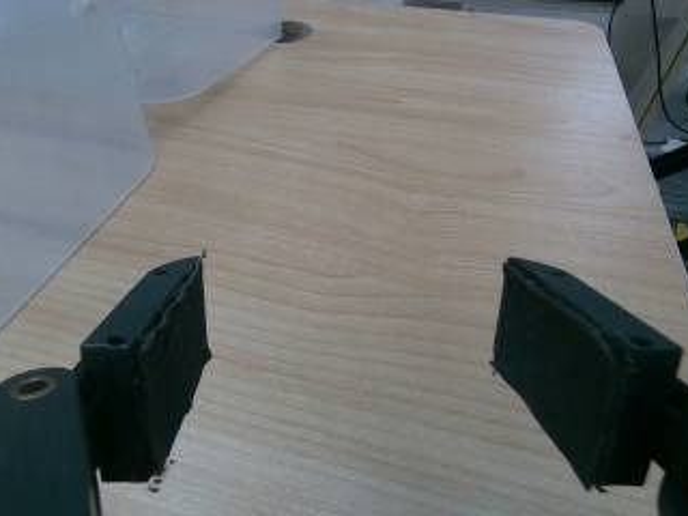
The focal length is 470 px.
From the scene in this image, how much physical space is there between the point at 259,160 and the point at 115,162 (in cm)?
7.2

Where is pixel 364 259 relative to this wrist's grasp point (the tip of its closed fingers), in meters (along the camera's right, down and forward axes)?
(0.008, -0.008, 0.086)

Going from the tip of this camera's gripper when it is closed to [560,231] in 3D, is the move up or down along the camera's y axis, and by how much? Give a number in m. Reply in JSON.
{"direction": "up", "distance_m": 0.021}

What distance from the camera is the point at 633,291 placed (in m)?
0.191

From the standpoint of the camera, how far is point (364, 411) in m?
0.150

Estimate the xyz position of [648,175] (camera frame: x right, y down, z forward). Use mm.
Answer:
(154, -42, 248)

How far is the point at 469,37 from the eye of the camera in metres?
0.375

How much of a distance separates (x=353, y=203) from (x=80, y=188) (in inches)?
4.88

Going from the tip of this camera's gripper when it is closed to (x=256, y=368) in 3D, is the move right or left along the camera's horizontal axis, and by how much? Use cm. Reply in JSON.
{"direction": "left", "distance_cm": 3.1}

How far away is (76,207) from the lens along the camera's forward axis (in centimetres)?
19.8

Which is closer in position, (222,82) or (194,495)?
(194,495)

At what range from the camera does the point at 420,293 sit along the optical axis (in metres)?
0.186

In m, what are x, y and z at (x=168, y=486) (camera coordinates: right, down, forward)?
(-0.051, 0.066, 0.130)

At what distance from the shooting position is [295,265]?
0.195m

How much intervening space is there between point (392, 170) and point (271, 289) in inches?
3.89

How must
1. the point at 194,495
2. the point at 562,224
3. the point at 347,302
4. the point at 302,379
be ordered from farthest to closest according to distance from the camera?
the point at 562,224, the point at 347,302, the point at 302,379, the point at 194,495

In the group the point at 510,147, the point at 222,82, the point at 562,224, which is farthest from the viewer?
the point at 222,82

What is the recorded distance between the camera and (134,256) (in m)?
0.195

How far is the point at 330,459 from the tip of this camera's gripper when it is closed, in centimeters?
5.8

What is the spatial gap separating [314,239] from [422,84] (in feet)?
0.548

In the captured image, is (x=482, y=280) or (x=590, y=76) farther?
(x=590, y=76)

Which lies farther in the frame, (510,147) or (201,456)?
(510,147)

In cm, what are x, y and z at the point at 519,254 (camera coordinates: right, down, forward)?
(7.4, -0.1, 20.3)

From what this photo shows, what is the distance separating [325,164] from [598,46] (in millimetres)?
261

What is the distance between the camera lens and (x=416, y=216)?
0.220m

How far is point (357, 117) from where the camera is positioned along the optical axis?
284 mm
